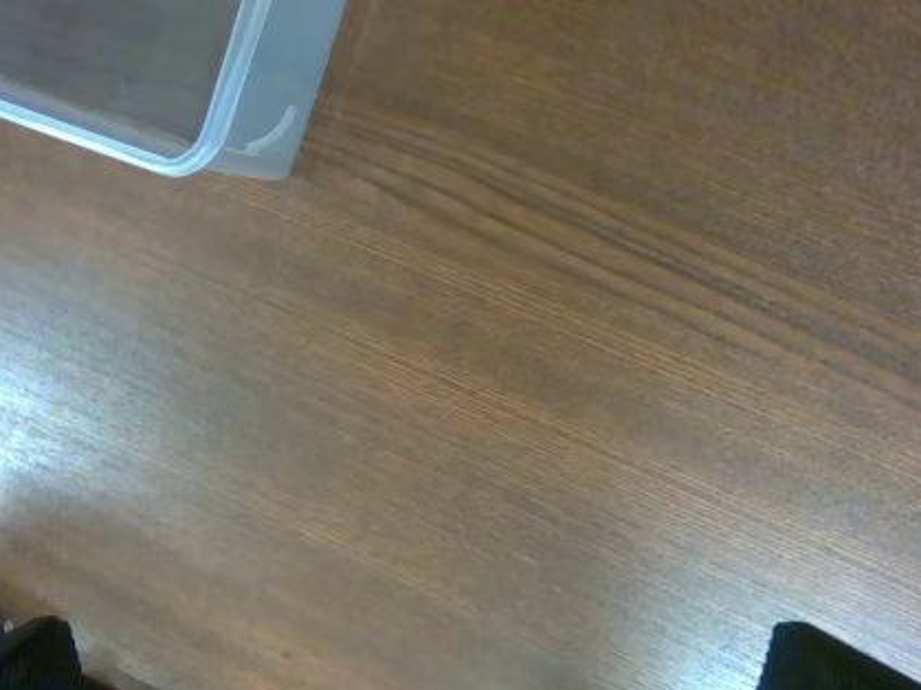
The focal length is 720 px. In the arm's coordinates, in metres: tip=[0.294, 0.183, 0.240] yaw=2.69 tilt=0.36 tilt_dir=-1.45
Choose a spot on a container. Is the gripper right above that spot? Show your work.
Container: at (172, 84)
Spot straight below the gripper: (524, 403)
Error right in the picture ≈ -0.176 m
Error up in the picture ≈ 0.155 m
Picture right, in the arm's axes = (cos(yaw), sin(yaw)) = (cos(2.69), sin(2.69)) = (-0.900, 0.436)
Picture up, in the arm's axes = (-sin(yaw), cos(yaw)) = (-0.436, -0.900)
Move = error right * picture right + error up * picture up = -0.176 * (-0.900, 0.436) + 0.155 * (-0.436, -0.900) = (0.091, -0.216) m
Target = tip + move = (0.294, 0.183) + (0.091, -0.216) = (0.385, -0.033) m
Distance to move = sqrt(0.091^2 + (-0.216)^2) = 0.234 m
Lined up (within 0.02 m)? 0.234 >= 0.02, so no
